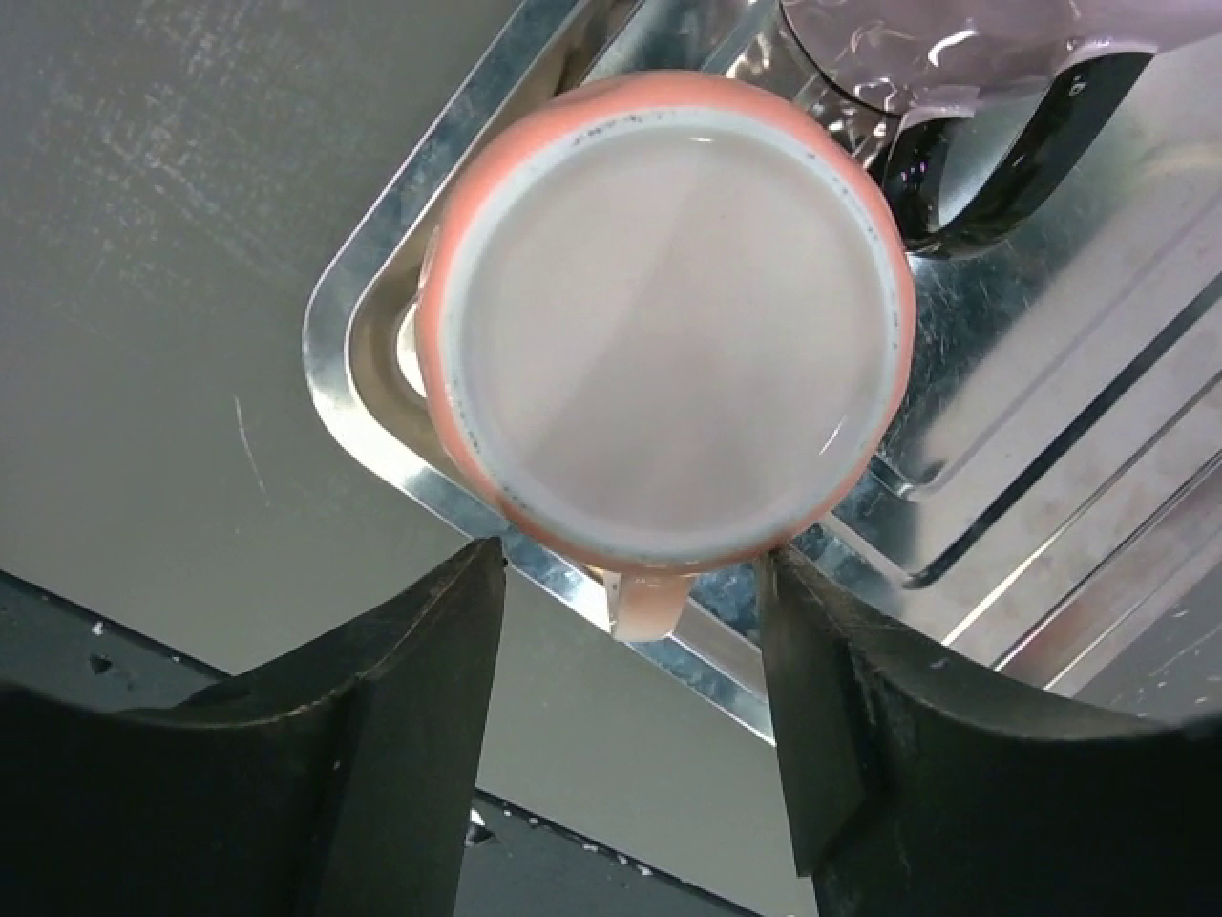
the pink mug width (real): 75 millimetres.
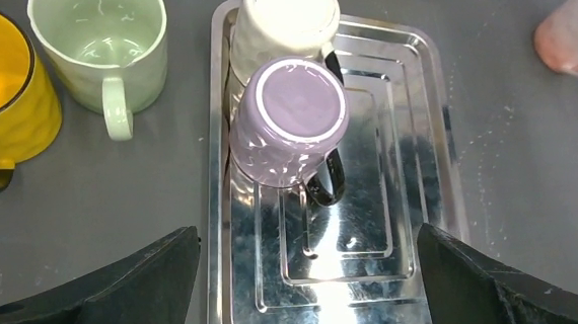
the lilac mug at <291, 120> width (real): 80 millimetres.
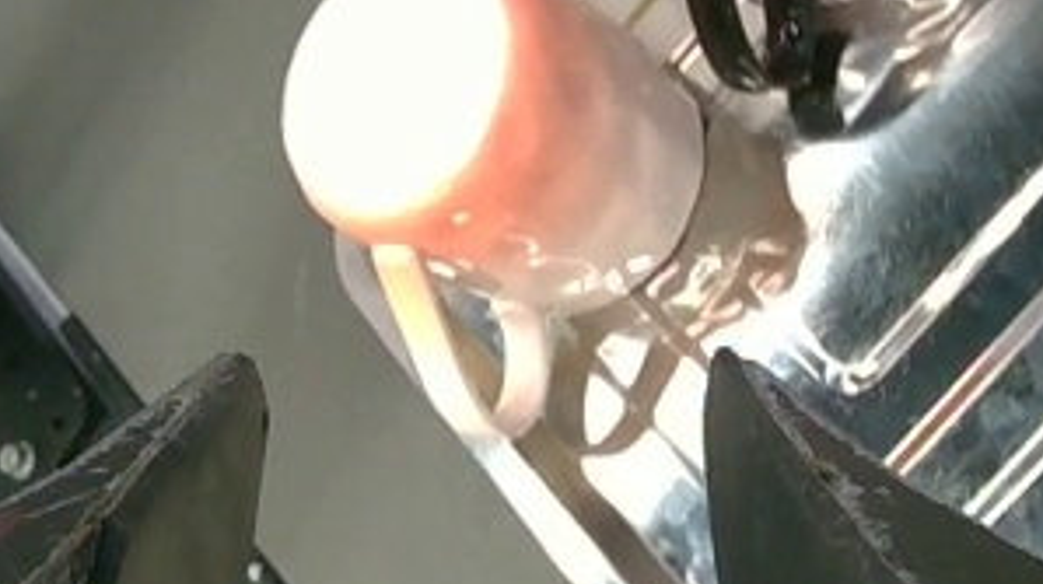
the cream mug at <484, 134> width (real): 114 millimetres.
